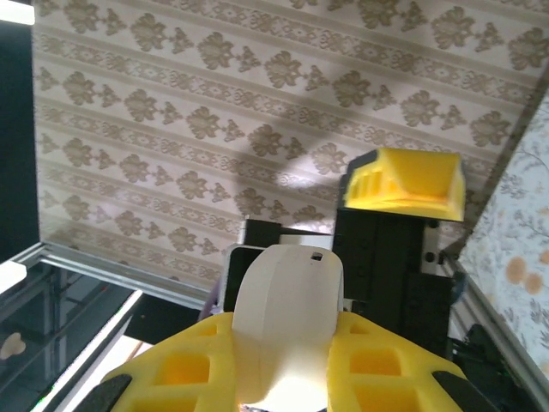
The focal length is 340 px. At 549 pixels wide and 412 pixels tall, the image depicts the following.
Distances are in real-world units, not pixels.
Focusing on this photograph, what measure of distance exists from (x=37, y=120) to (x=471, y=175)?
93.9 centimetres

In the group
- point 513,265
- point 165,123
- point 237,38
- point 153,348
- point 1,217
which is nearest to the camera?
point 153,348

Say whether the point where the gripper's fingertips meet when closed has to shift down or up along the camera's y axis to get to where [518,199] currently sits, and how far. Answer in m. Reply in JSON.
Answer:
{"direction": "up", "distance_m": 0.045}

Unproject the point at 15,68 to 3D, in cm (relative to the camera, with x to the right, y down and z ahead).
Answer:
(-196.4, -103.3, 249.2)

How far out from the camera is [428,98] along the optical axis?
24.57 inches

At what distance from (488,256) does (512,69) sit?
334mm

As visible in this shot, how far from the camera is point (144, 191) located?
773 mm

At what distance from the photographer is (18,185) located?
2.84 metres

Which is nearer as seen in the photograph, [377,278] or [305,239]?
[377,278]

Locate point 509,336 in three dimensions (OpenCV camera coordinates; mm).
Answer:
(321, 180, 458)

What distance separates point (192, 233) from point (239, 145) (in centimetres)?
24.5

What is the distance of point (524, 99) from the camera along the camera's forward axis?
1.978 feet

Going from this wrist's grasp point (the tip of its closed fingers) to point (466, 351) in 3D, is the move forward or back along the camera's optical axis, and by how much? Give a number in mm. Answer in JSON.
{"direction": "forward", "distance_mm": 342}

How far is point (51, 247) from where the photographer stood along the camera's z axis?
0.85 meters

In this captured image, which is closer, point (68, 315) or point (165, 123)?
point (165, 123)

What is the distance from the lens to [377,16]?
23.22 inches

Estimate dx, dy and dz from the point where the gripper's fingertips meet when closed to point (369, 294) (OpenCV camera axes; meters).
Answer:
(0.051, 0.015, 0.096)

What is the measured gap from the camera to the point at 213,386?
6.3cm

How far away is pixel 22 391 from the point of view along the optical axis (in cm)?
321.8

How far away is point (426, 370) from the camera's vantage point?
0.07m

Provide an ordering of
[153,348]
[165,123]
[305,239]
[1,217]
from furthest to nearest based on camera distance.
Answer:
[1,217]
[165,123]
[305,239]
[153,348]

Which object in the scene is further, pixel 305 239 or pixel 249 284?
pixel 305 239

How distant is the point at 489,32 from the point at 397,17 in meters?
0.16

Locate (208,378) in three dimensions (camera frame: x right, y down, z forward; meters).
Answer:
(-0.013, 0.034, 0.065)

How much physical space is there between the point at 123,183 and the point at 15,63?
2.55m

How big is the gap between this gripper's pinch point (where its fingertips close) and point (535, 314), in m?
0.48

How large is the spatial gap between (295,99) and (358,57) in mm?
137
